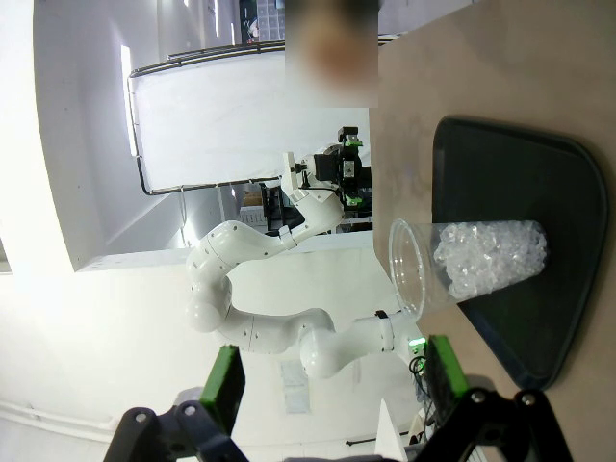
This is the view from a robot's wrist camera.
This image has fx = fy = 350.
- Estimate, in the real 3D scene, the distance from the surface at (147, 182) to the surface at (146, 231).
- 1.20 m
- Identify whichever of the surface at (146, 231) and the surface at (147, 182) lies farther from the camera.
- The surface at (146, 231)
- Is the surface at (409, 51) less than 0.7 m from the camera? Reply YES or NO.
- YES
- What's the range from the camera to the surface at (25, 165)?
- 1.78 m
